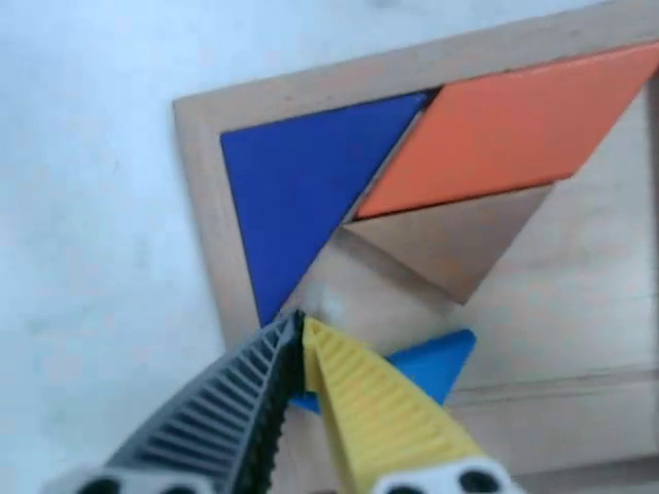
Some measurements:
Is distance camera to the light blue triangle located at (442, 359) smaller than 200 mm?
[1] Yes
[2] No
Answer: 1
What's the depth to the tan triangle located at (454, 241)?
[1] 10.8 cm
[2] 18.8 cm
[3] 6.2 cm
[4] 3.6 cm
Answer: 1
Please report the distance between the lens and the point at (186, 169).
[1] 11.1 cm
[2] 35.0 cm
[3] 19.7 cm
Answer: 1
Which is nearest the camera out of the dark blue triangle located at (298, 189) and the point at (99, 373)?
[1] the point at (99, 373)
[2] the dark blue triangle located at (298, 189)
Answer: 2
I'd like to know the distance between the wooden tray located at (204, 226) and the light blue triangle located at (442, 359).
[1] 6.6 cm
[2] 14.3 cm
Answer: 1
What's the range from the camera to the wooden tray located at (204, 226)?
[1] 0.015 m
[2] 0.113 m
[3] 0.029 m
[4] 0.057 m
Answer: 2
